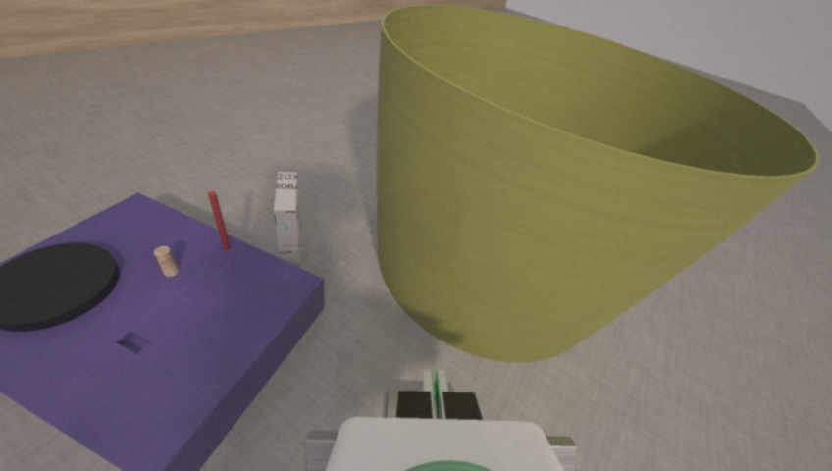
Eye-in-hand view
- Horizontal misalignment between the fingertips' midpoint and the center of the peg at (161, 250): 0.166m
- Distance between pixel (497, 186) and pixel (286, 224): 0.139m
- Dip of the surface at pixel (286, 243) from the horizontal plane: 90 deg
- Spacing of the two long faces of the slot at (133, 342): 0.007m
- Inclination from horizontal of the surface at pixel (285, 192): 0 deg
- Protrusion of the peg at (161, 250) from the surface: 0.018m
